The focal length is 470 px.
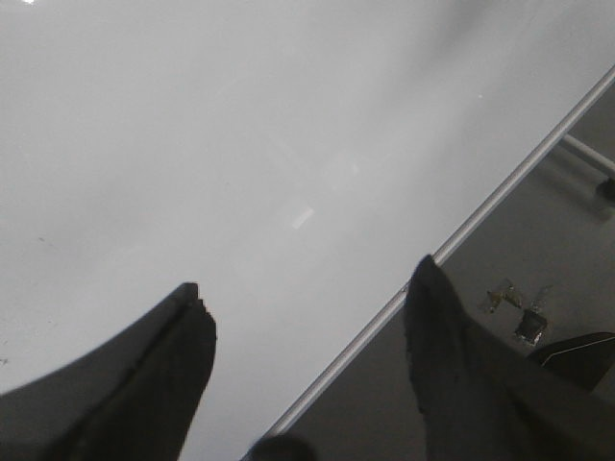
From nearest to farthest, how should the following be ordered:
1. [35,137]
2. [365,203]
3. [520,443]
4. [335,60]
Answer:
1. [520,443]
2. [35,137]
3. [335,60]
4. [365,203]

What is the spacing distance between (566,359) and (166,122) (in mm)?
961

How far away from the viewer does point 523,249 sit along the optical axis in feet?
3.816

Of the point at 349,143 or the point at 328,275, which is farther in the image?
the point at 328,275

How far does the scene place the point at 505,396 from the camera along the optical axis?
74mm

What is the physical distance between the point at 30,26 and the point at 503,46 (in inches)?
14.20

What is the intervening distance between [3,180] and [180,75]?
0.117 metres

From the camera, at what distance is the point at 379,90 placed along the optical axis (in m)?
0.369

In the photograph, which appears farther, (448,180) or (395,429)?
(395,429)

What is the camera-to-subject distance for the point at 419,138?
403 millimetres

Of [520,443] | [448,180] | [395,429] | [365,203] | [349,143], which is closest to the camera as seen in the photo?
[520,443]

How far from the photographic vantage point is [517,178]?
0.476 metres

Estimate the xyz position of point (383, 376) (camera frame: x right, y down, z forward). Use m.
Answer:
(0.175, 0.386, 1.094)

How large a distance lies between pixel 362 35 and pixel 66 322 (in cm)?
28.4

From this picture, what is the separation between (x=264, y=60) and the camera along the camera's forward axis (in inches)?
12.58

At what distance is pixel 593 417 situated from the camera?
0.068 metres

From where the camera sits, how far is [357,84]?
1.178 feet

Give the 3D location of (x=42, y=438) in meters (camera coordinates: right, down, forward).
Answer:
(-0.035, 0.030, 0.062)

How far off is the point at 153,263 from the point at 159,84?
0.120 m

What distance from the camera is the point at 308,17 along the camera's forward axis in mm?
324

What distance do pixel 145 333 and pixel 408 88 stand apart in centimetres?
33.4

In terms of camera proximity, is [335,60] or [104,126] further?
[335,60]

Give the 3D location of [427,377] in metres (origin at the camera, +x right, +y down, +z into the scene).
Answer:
(0.026, 0.037, 0.105)
